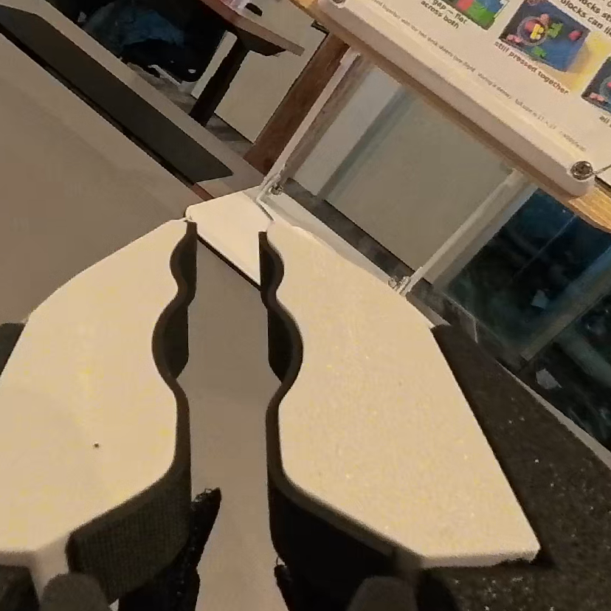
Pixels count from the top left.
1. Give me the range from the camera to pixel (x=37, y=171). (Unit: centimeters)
30.6 cm
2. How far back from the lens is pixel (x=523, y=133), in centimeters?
38.5 cm
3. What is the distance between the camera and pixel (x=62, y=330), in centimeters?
8.9 cm
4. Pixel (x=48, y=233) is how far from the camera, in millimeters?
268 mm
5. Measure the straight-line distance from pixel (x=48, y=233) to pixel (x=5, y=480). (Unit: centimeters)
22.7 cm
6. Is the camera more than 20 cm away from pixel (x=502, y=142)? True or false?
true
